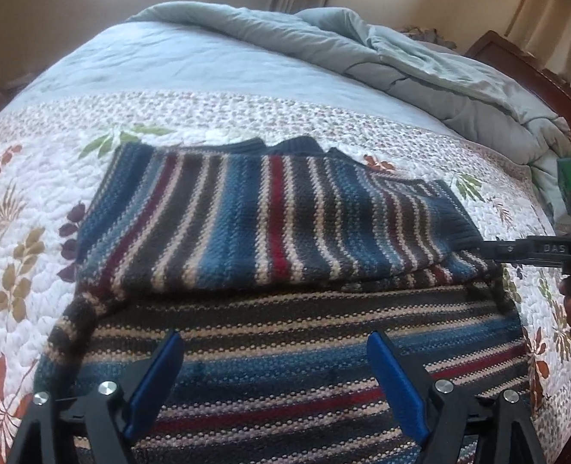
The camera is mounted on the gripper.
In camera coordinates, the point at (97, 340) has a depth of 5.1 in.
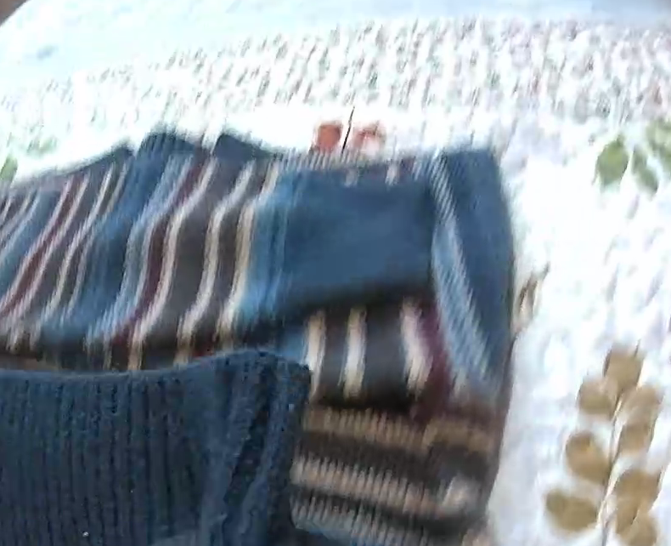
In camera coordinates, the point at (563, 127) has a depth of 13.1 in.
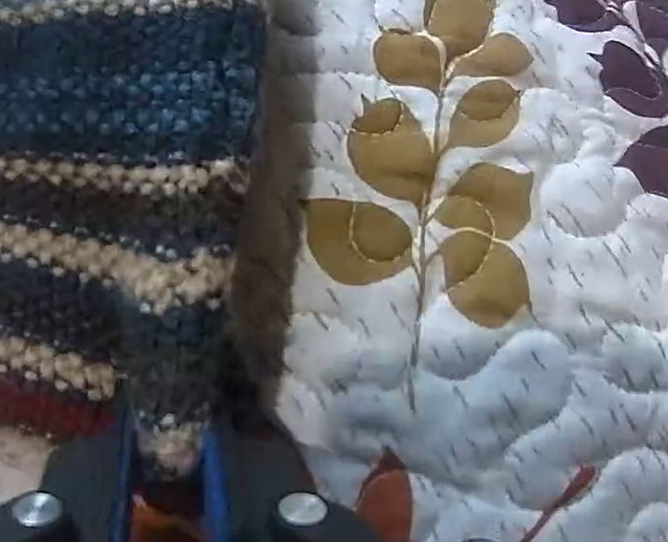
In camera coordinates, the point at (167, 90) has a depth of 4.4 in.
